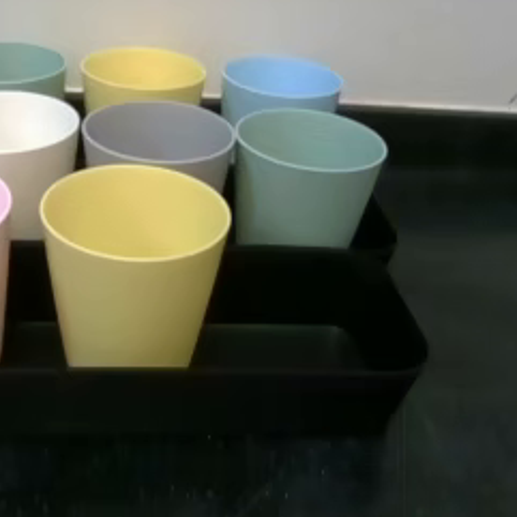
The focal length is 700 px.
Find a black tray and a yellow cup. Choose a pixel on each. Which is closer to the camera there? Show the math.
Black tray: pixel (290, 335), depth ~ 35.4 cm
Yellow cup: pixel (138, 219), depth ~ 30.6 cm
Compare the depths: 30.6 < 35.4
Closer to the camera: yellow cup
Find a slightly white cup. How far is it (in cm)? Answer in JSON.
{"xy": [5, 131], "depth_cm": 36.5}
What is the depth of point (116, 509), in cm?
26.4
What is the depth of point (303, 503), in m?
0.273
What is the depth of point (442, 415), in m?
0.317
